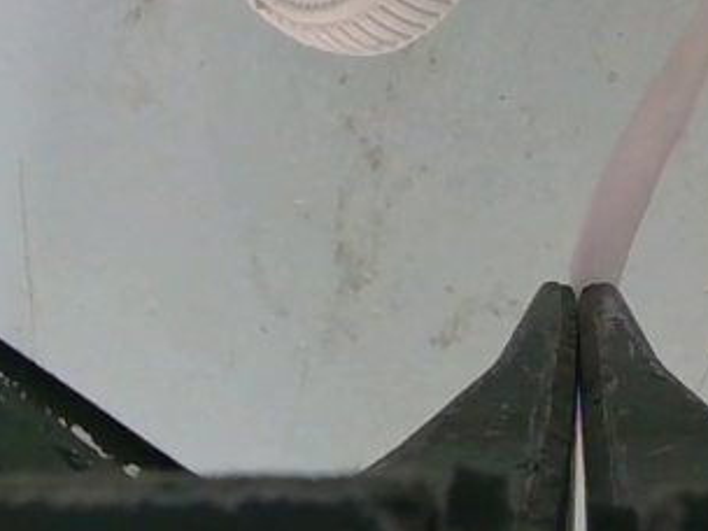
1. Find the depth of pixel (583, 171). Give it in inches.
It's roughly 10.6 inches from the lens.
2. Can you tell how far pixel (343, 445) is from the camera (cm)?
34.2 centimeters from the camera.
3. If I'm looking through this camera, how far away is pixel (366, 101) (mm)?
That's 306 millimeters.
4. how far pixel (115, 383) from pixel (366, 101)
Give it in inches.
Roughly 6.2 inches in a straight line.
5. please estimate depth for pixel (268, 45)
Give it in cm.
About 32.3 centimeters.
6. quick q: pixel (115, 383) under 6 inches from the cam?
No
